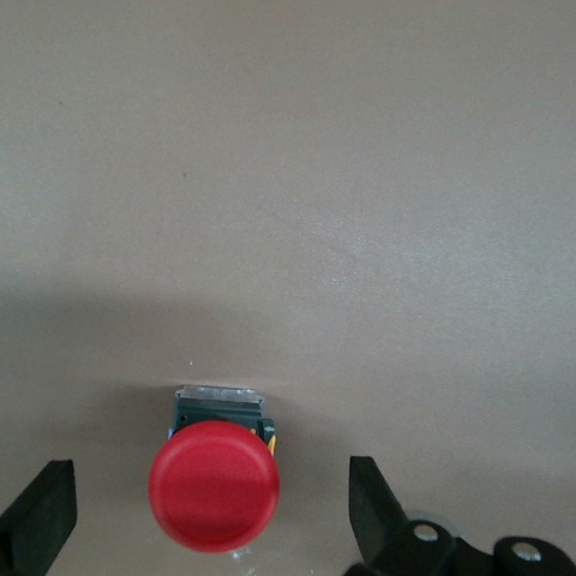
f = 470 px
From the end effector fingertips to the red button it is 3 cm.
